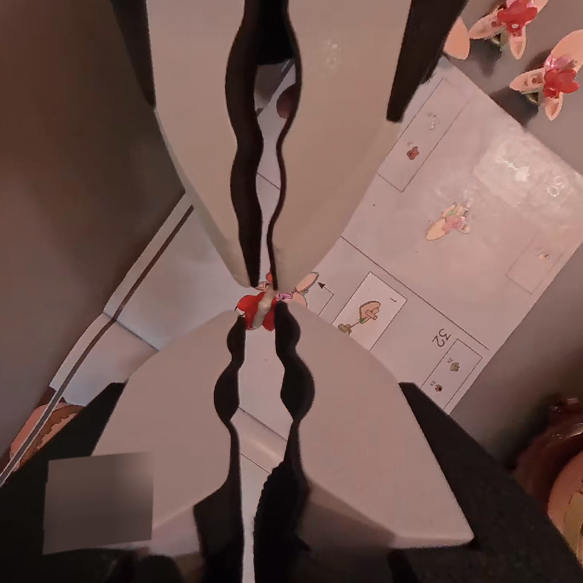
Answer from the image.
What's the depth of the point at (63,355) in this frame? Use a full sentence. The range from the camera to the point at (63,355) is 0.199 m.
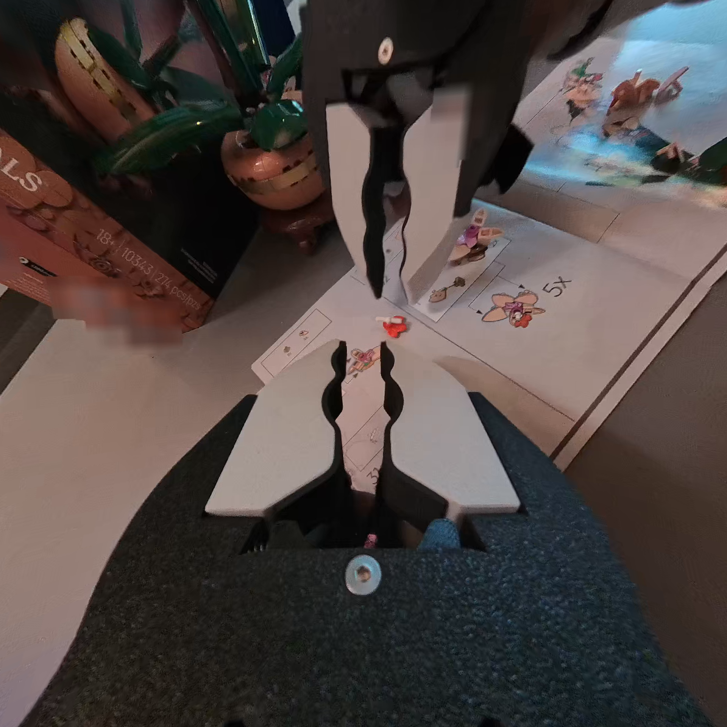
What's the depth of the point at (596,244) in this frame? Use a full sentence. The range from the camera to the point at (596,244) is 0.181 m.
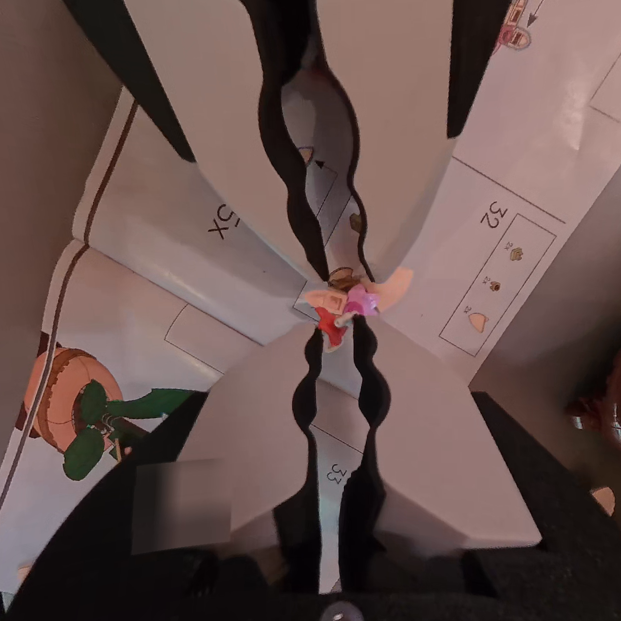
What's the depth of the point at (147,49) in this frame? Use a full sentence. The range from the camera to the point at (147,49) is 0.100 m.
